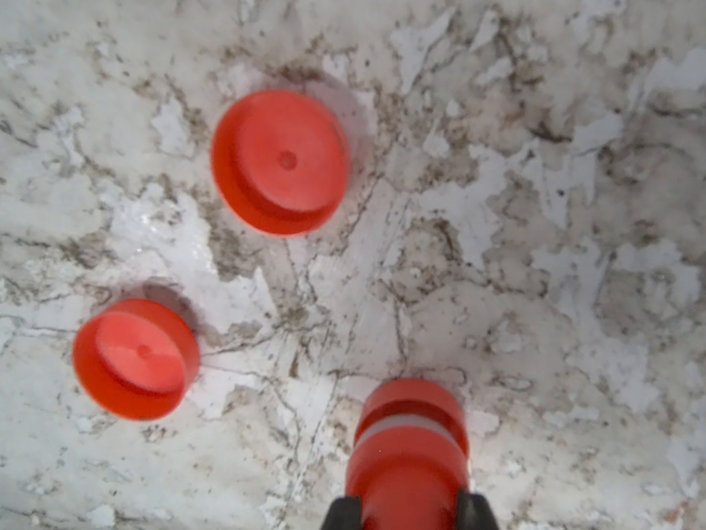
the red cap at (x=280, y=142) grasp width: 2.7cm
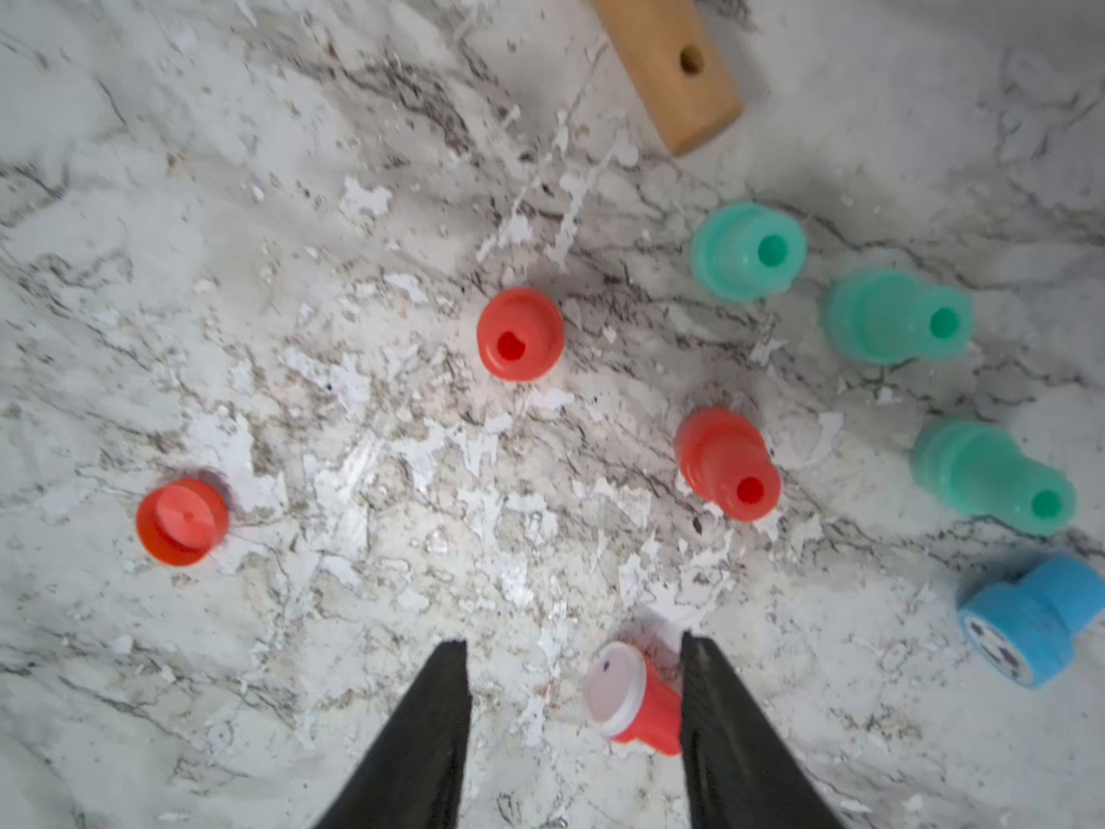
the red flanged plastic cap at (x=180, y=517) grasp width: 3.0cm
